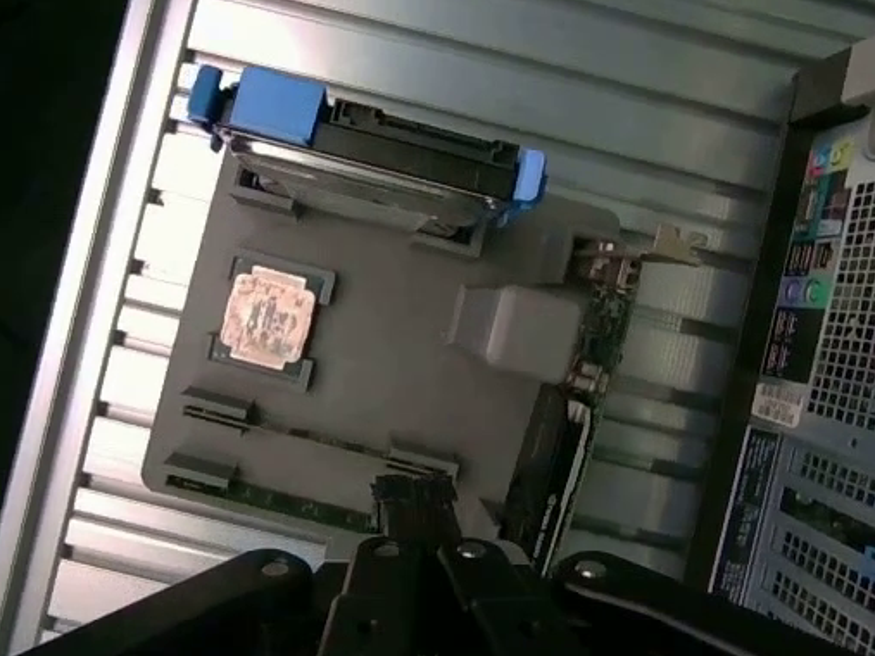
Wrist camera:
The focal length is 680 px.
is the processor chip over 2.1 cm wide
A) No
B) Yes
B) Yes
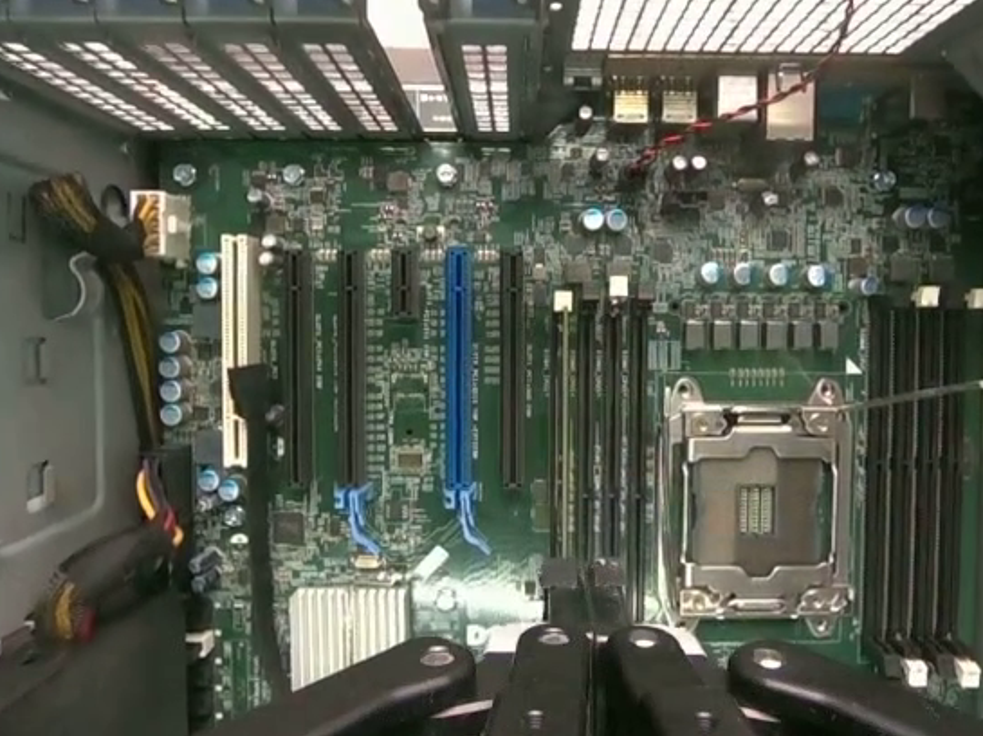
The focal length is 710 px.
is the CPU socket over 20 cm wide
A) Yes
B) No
B) No
